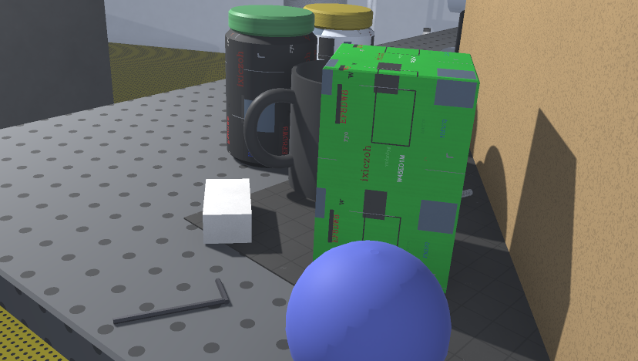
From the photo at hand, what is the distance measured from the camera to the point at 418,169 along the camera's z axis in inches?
11.88

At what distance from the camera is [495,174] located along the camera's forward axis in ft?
1.42

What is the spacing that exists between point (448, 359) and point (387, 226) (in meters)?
0.08

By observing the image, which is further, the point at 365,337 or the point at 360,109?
the point at 360,109

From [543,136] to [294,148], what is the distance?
18.0 centimetres

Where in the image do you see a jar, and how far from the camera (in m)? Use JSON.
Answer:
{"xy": [263, 68], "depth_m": 0.447}

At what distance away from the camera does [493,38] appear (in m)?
0.48

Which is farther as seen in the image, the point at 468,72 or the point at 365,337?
the point at 468,72

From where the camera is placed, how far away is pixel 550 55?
323 mm

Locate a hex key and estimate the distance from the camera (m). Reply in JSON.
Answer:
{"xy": [177, 308], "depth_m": 0.302}

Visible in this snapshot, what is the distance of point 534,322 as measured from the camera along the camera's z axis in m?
0.31

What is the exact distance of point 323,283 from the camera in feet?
0.74

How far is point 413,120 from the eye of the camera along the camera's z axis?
0.29 m

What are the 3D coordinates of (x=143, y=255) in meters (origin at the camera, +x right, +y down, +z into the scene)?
(-0.106, 0.045, 0.352)

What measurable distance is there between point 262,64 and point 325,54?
0.09 metres

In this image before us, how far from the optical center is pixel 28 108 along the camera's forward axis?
1437 mm

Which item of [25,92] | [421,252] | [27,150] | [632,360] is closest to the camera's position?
[632,360]

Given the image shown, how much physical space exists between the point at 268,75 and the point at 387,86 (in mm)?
180

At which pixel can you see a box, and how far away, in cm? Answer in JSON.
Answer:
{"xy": [394, 150], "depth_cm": 30.0}

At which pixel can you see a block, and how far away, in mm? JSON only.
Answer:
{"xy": [227, 211], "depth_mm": 363}

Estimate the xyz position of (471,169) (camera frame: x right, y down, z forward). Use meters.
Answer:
(0.132, -0.010, 0.503)
